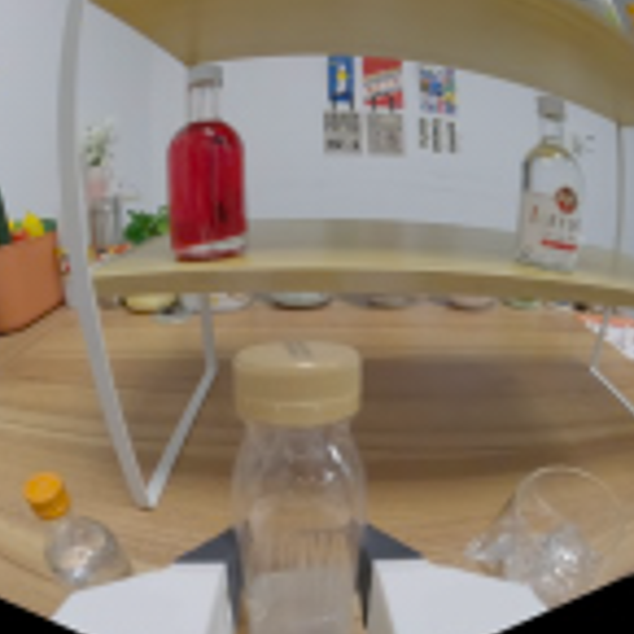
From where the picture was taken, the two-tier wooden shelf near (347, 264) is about 16.2 centimetres away.
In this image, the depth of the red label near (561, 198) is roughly 16.0 centimetres.
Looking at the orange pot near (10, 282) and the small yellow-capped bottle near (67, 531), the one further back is the orange pot.
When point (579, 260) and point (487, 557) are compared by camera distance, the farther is point (579, 260).
